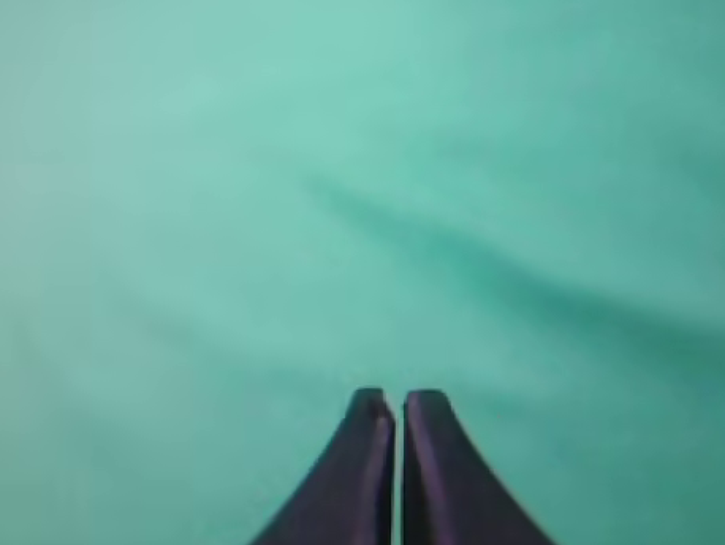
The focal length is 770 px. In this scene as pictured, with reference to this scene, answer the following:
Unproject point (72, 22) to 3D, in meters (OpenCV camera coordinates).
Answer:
(-0.181, -0.156, 0.488)

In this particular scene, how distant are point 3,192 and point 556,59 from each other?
0.308 m

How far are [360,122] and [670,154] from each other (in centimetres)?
15.9

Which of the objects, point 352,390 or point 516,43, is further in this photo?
point 516,43

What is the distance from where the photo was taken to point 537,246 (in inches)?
14.24

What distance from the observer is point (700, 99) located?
1.250 feet

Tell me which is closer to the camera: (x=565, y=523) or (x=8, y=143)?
(x=565, y=523)

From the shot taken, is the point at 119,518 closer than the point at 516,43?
Yes

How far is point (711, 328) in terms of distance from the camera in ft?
1.084

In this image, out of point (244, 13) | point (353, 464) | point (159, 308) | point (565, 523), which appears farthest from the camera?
point (244, 13)

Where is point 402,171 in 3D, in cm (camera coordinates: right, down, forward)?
(2.1, -5.1, 39.3)

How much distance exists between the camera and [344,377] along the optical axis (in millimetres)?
350

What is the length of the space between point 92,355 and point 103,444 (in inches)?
1.71

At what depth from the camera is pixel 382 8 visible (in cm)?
44.8

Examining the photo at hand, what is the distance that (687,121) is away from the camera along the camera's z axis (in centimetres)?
37.7

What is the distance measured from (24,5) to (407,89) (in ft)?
0.874

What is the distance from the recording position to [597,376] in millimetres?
331

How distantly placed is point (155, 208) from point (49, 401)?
0.347 ft

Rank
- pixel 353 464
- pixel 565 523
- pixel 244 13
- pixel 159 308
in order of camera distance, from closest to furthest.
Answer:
pixel 353 464 → pixel 565 523 → pixel 159 308 → pixel 244 13

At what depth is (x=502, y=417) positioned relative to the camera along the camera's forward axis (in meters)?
0.332

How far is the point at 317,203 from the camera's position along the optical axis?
393 mm

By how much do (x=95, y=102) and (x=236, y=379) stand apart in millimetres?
199

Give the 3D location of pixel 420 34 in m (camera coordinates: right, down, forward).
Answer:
(0.033, -0.136, 0.434)
